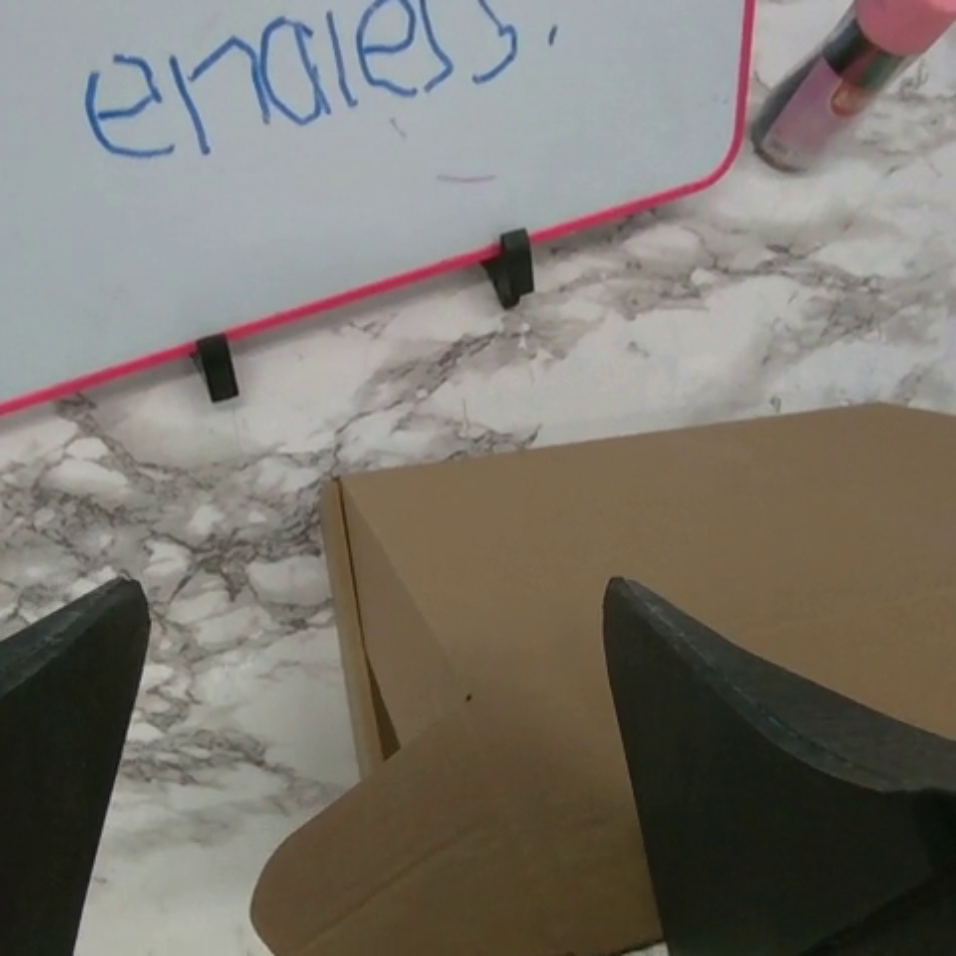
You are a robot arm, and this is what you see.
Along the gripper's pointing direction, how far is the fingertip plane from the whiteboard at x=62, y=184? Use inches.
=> 8.5 in
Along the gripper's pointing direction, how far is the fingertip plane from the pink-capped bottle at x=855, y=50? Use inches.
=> 13.4 in
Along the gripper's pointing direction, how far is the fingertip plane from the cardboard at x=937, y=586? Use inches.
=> 1.5 in
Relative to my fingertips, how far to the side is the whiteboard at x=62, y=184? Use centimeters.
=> 12.4 cm to the left
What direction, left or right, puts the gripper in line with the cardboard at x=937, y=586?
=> Right
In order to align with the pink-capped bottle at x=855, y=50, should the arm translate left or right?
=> Right
